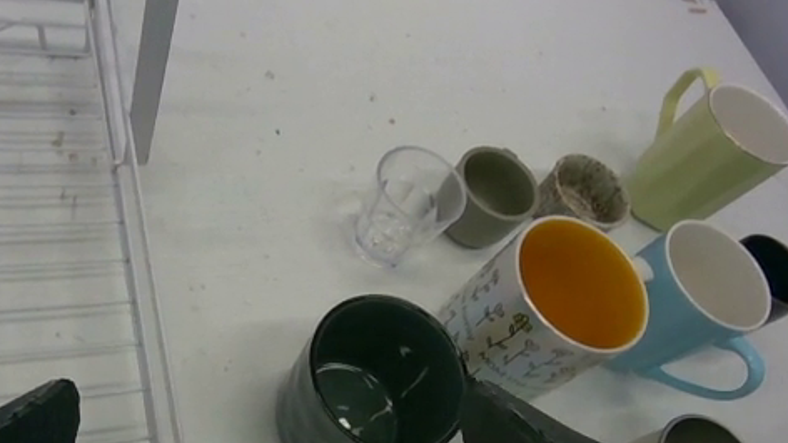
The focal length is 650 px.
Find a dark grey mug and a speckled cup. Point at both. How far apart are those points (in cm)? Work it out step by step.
Dark grey mug: pixel (373, 393), depth ≈ 41.8 cm
Speckled cup: pixel (583, 189), depth ≈ 55.5 cm
Difference across the image ≈ 25.2 cm
Depth difference = 55.5 - 41.8 = 13.7 cm
Straight-line distance = sqrt(difference across the image^2 + depth difference^2) = sqrt(25.2^2 + 13.7^2) = 28.7 cm
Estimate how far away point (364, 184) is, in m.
0.51
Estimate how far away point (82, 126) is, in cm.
46.2
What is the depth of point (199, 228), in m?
0.45
